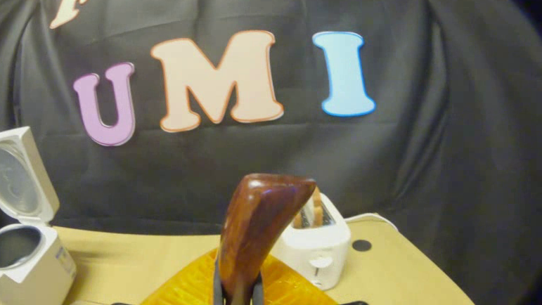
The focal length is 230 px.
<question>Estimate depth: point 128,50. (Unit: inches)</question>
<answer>Point 128,50 sits 21.2 inches from the camera.</answer>
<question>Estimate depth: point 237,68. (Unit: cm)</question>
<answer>In camera coordinates, point 237,68 has a depth of 61.6 centimeters.</answer>
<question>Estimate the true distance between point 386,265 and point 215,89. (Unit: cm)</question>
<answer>The estimated distance from point 215,89 to point 386,265 is 70.2 centimeters.</answer>
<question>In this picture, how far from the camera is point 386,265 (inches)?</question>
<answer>Point 386,265 is at a depth of 16.9 inches.</answer>
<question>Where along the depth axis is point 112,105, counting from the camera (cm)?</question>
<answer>Along the camera's viewing axis, point 112,105 is 56.5 centimeters out.</answer>
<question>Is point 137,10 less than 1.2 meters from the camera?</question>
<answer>Yes.</answer>
